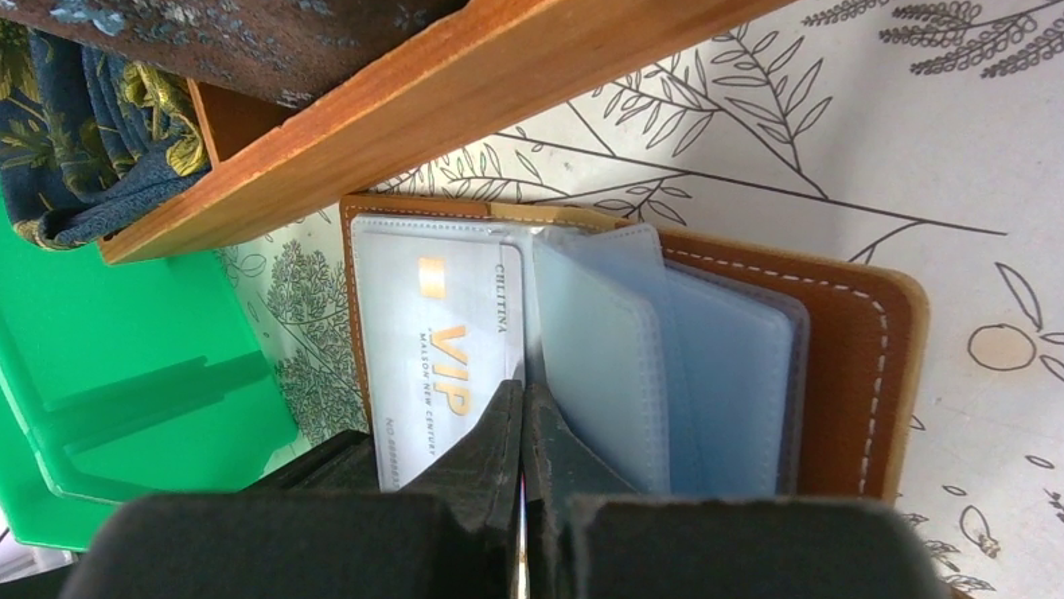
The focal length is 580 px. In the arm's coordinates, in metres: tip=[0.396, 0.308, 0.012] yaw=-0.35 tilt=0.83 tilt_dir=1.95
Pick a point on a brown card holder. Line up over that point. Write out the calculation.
Brown card holder: at (864, 302)
Spot straight below the gripper: (537, 387)
Offset right in the image ≈ 0.072 m
Offset up in the image ≈ 0.035 m
Image right, in the arm's axes = (cos(yaw), sin(yaw)) = (cos(-0.35), sin(-0.35)) = (0.939, -0.343)
Image up, in the arm's axes = (-sin(yaw), cos(yaw)) = (0.343, 0.939)
Move = offset right × image right + offset up × image up = 0.072 × (0.939, -0.343) + 0.035 × (0.343, 0.939) = (0.080, 0.008) m
Target = tip + move = (0.396, 0.308) + (0.080, 0.008) = (0.476, 0.316) m
Length of the move = √(0.080² + 0.008²) = 0.080 m
Lined up to begin with (within 0.02 m)? 0.080 ≥ 0.02, so no
